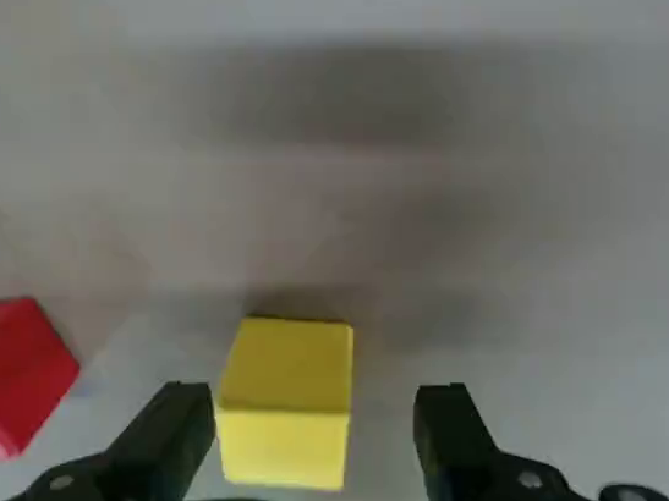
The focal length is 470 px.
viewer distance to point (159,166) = 17.6 centimeters
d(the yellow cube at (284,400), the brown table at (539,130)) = 13.0 centimeters
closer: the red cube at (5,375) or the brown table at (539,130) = the brown table
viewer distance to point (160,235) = 19.2 centimeters
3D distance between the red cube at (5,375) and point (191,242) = 9.3 centimeters
